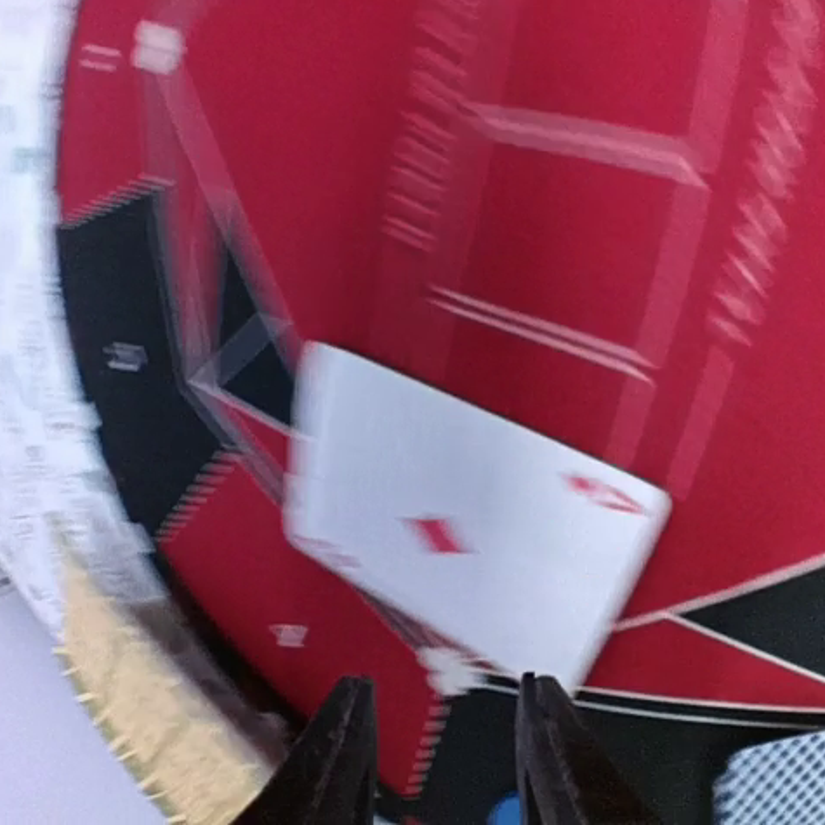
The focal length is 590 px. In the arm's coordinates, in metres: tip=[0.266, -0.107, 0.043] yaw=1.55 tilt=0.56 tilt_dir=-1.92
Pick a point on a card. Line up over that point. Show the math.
Card: at (490, 530)
Spot straight below the gripper: (534, 595)
Error right in the picture: about -0.011 m
Error up in the picture: about 0.014 m
Picture right, in the arm's axes = (cos(yaw), sin(yaw)) = (cos(1.55), sin(1.55)) = (0.021, 1.000)
Picture up, in the arm's axes = (-sin(yaw), cos(yaw)) = (-1.000, 0.021)
Move = error right * picture right + error up * picture up = -0.011 * (0.021, 1.000) + 0.014 * (-1.000, 0.021) = (-0.014, -0.011) m
Target = tip + move = (0.266, -0.107) + (-0.014, -0.011) = (0.252, -0.118) m
Distance to move = sqrt((-0.014)^2 + (-0.011)^2) = 0.018 m
Lined up before the move (within 0.02 m)? 0.018 < 0.02, so yes
